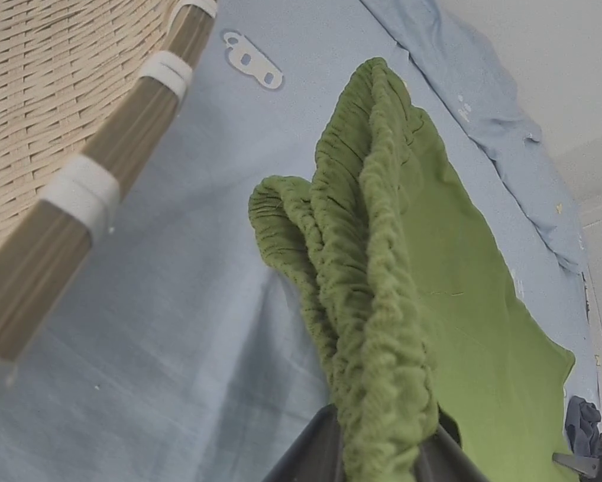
Of the spot at (477, 137) and the spot at (576, 72), the more distant from the viewpoint is the spot at (576, 72).
In this image, the depth of the spot at (494, 96) is roughly 0.449m.
In this image, the spot at (540, 113) is behind the spot at (256, 132) by roughly 1.006m.
From the lens, the spot at (211, 88) is about 0.162m away.
The spot at (599, 168) appears at a camera distance of 1.022m.
Measured point to point, the spot at (211, 88) and the spot at (494, 96) are 0.516m apart.
The real-world distance between the spot at (576, 72) and the spot at (540, 113) is approximately 0.284m.
